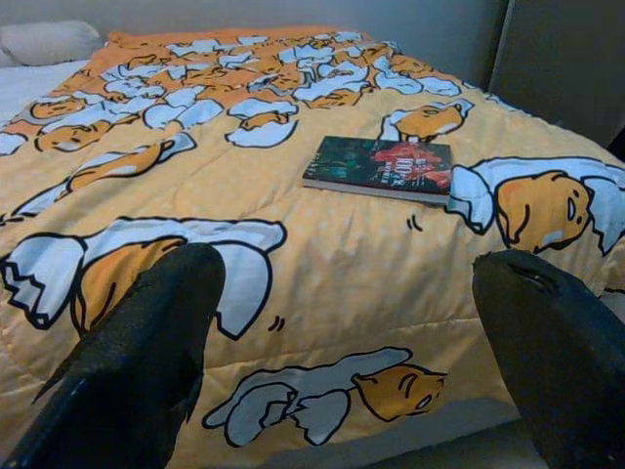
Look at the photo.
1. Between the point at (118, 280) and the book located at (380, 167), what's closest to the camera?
The point at (118, 280)
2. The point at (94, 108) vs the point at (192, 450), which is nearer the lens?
The point at (192, 450)
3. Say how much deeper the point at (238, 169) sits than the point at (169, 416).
Roughly 20.6 in
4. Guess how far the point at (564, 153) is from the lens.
Roughly 24.1 in
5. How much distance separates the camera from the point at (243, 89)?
Roughly 36.3 in
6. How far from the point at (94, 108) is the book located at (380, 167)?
Roughly 25.8 in
